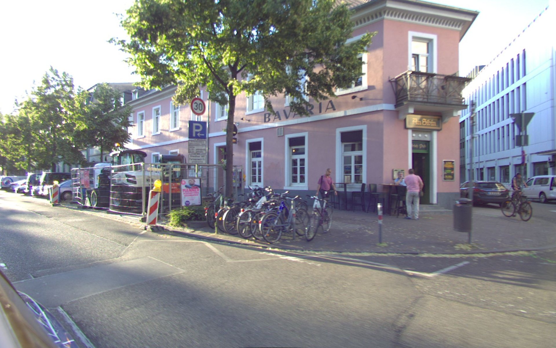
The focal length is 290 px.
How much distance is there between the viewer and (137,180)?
40.9 feet

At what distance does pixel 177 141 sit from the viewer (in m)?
22.1

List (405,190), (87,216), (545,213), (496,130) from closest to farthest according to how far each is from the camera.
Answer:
(405,190)
(87,216)
(545,213)
(496,130)

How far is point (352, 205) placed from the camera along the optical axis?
1223 centimetres

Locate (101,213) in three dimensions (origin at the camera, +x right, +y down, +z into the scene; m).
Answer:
(-7.53, 1.74, 12.66)

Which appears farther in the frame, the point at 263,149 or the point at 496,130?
the point at 496,130

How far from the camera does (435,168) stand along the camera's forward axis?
40.5 ft

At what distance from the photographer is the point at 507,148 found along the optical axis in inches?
1301

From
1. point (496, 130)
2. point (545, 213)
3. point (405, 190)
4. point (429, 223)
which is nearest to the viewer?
point (429, 223)

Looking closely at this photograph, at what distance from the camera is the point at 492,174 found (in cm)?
3872

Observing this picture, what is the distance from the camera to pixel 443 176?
40.6ft

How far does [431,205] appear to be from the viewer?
1237 centimetres

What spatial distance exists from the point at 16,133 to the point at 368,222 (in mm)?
34828

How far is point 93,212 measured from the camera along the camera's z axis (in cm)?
1336

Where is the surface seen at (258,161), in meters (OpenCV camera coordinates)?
(-0.89, -0.63, 16.70)

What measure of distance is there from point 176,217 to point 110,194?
5.50 meters

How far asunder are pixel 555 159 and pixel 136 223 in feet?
106

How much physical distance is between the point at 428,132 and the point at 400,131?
4.95 ft

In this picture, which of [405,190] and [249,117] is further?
[249,117]

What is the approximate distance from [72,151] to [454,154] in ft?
107

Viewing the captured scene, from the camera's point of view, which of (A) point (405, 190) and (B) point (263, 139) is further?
(B) point (263, 139)

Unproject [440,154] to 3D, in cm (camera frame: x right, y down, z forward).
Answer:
(717, -76, 1241)

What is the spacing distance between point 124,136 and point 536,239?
64.8 feet
